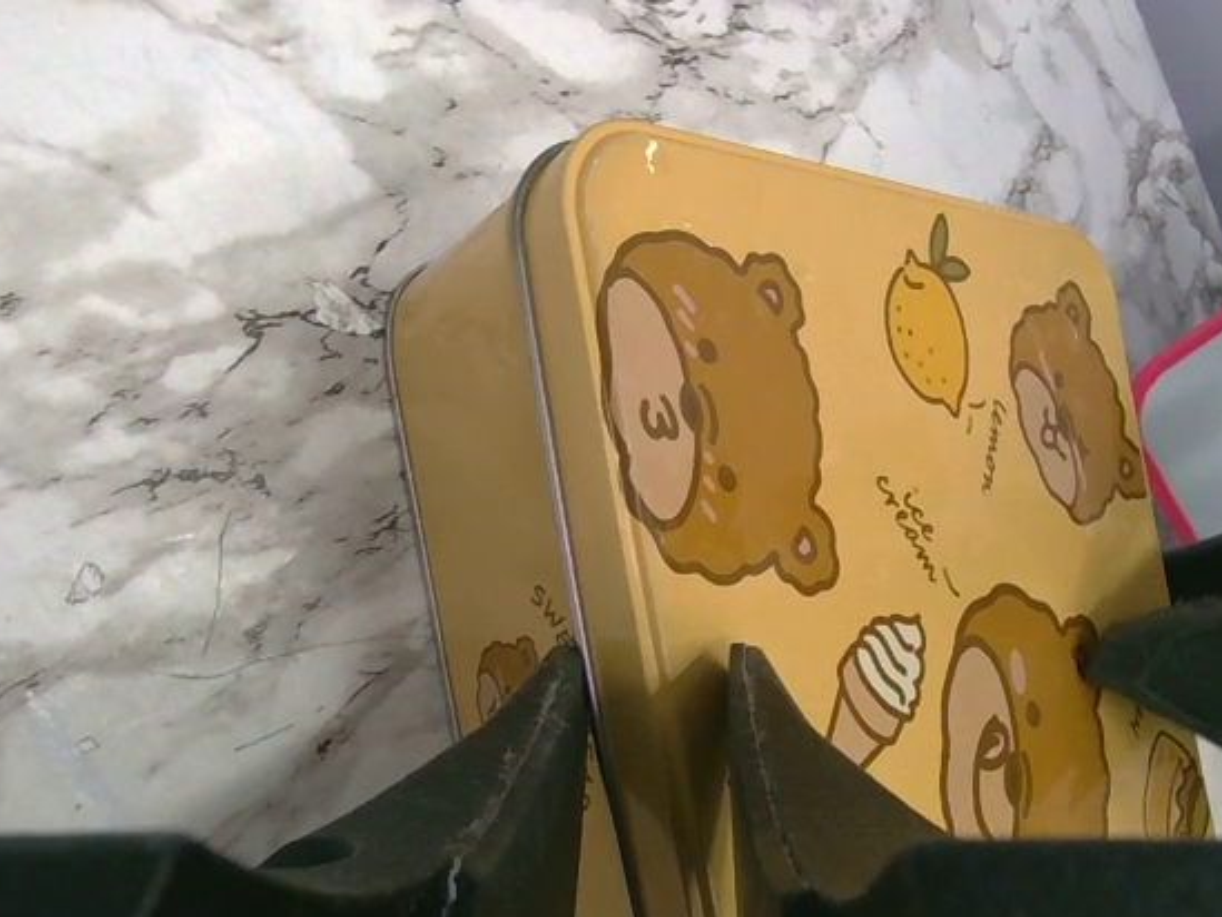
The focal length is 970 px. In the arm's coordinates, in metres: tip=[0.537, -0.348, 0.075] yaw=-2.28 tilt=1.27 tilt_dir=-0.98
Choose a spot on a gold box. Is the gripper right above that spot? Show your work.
Gold box: pixel (769, 435)
Going straight down, the gripper lands at: (656, 667)
Offset right in the picture ≈ 0.017 m
Offset up in the picture ≈ 0.041 m
Picture right, in the arm's axes = (cos(yaw), sin(yaw)) = (cos(-2.28), sin(-2.28)) = (-0.651, -0.759)
Picture up, in the arm's axes = (-sin(yaw), cos(yaw)) = (0.759, -0.651)
Move = offset right × picture right + offset up × picture up = 0.017 × (-0.651, -0.759) + 0.041 × (0.759, -0.651) = (0.020, -0.040) m
Target = tip + move = (0.537, -0.348) + (0.020, -0.040) = (0.557, -0.388) m
Length of the move = √(0.020² + (-0.040)²) = 0.045 m
Lined up (within 0.02 m)? 0.045 ≥ 0.02, so no
